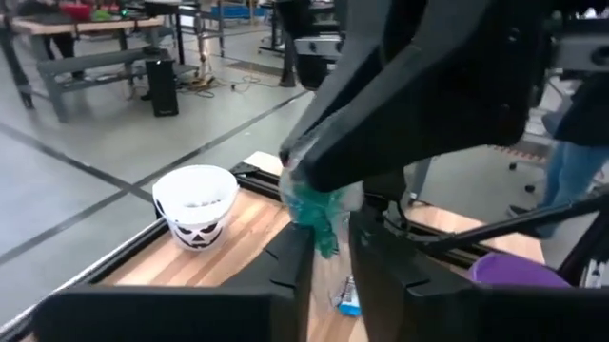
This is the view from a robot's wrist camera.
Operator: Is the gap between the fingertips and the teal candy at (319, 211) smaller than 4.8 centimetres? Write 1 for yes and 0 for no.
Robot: 1
